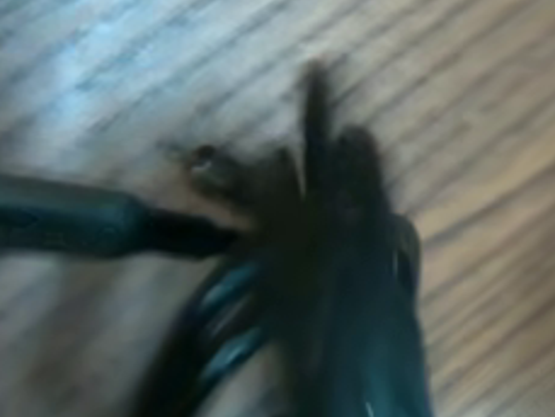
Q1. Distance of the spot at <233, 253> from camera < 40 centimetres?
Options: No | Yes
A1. Yes

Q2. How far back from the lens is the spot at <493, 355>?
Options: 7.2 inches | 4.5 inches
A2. 7.2 inches

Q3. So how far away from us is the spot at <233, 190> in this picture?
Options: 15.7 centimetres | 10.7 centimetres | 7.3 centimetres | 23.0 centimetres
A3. 15.7 centimetres

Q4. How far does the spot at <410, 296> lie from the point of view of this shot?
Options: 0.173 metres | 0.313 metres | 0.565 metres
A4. 0.173 metres

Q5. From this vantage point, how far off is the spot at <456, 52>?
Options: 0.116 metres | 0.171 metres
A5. 0.171 metres

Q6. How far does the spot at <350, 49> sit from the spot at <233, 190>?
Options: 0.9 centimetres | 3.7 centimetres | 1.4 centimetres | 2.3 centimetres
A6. 3.7 centimetres

